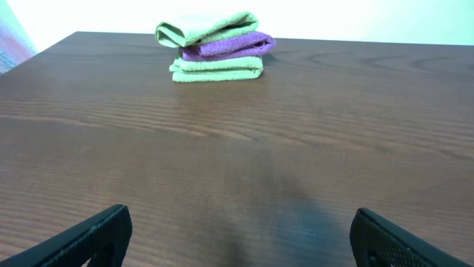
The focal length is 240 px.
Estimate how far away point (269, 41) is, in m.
0.422
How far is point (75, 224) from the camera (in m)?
0.240
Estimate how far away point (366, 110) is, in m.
0.360
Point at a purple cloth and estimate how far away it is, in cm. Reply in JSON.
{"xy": [252, 44], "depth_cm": 41.3}
